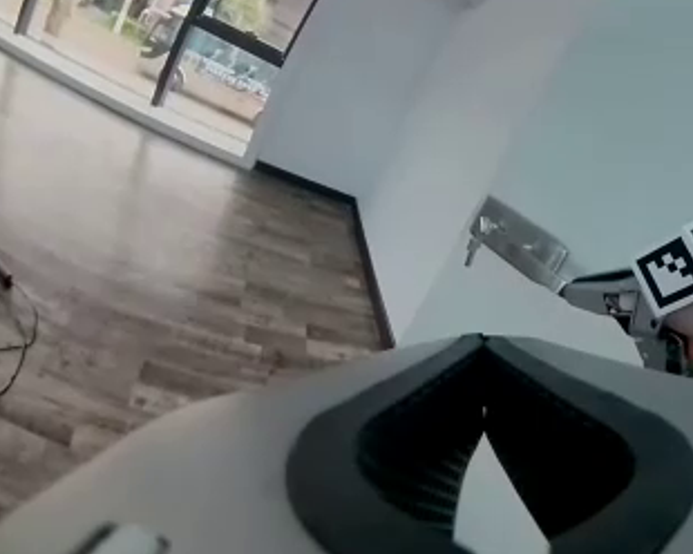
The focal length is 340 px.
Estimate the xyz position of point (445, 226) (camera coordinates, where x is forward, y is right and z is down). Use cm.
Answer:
(141.0, 41.5, -20.6)

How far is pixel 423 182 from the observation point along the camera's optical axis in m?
1.775

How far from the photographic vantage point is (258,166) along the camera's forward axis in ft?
9.325

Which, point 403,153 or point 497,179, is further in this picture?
point 403,153

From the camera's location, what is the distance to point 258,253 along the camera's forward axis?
2.016 metres

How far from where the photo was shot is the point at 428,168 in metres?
1.759

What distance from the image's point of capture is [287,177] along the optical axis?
9.456 feet

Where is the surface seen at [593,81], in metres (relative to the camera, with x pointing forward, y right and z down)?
(0.678, 0.688, -0.551)

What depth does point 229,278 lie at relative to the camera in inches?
69.46

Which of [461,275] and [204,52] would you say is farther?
[204,52]

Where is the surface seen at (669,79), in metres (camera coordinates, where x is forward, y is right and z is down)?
(0.421, 0.693, -0.412)

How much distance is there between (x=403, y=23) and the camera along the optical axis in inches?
84.04

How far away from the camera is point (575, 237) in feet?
2.213

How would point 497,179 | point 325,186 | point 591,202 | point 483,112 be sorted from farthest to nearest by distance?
point 325,186, point 483,112, point 497,179, point 591,202

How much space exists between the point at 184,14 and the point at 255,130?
3.778 feet

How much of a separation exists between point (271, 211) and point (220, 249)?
63.0cm

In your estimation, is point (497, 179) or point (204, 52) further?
point (204, 52)

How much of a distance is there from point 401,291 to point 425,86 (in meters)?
1.652

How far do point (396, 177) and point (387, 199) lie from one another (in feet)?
0.539

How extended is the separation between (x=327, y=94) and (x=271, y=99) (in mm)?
446

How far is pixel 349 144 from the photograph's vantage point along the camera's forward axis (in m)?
2.694

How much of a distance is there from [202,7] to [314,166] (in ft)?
5.284

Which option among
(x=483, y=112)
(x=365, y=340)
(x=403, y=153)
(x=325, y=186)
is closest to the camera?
(x=483, y=112)
